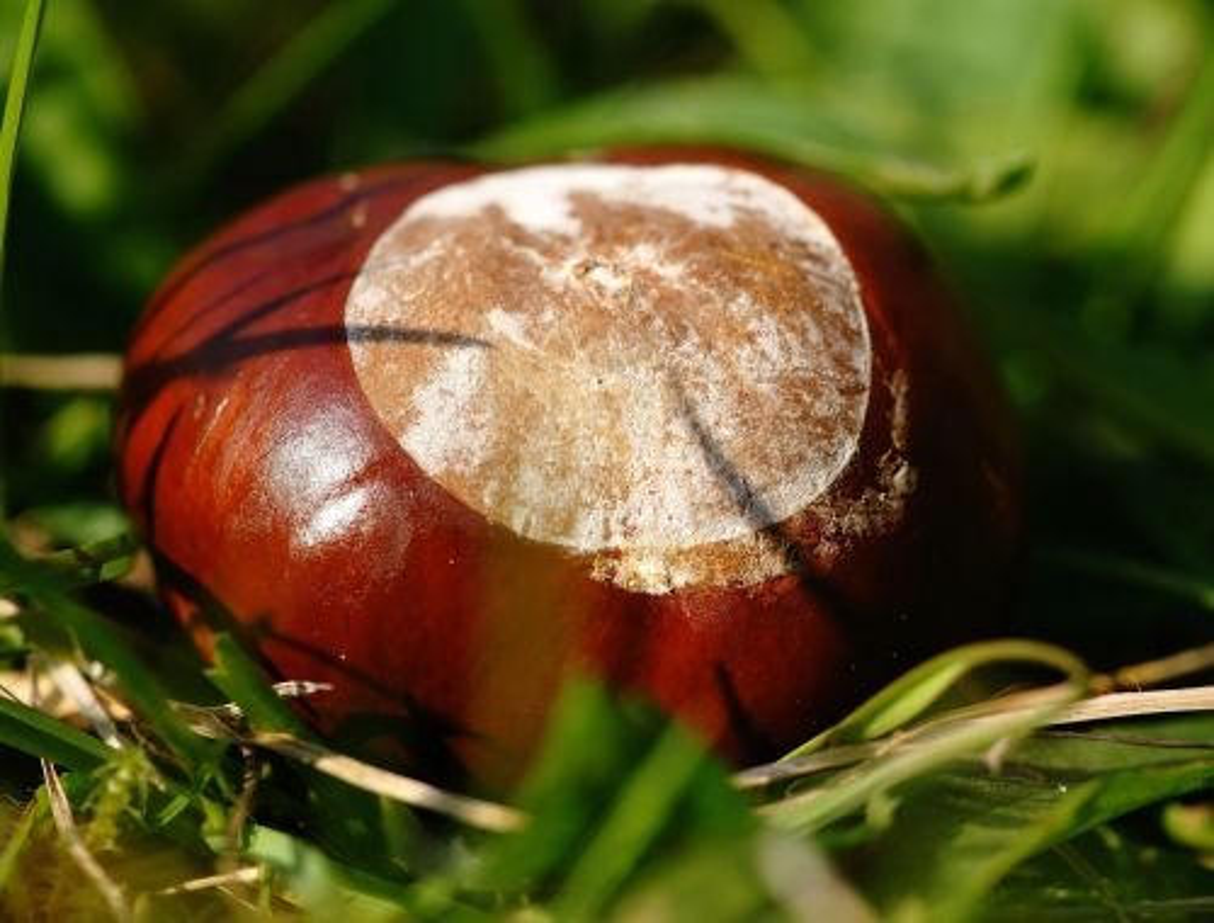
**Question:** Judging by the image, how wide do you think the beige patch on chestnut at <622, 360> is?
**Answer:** 2.0 centimetres

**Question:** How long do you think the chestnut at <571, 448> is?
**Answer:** 3.3 centimetres

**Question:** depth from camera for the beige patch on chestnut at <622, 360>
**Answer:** 8.6 centimetres

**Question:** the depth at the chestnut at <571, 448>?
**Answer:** 8.4 centimetres

